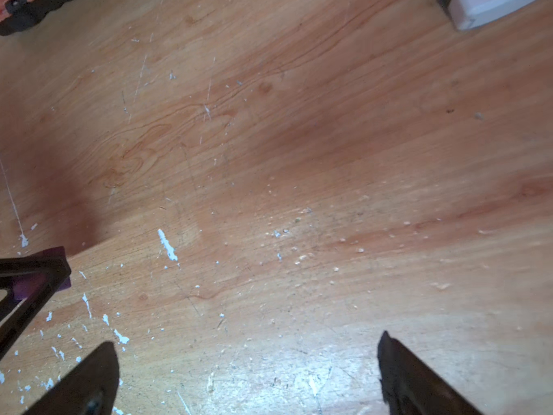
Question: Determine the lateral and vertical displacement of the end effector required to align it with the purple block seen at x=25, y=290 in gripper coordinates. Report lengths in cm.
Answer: Move 15.5 centimeters left and 4.8 centimeters down.

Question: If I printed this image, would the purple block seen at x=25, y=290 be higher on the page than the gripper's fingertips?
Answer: Yes.

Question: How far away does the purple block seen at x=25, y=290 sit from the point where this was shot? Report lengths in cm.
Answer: Roughly 18.8 centimeters from the viewpoint.

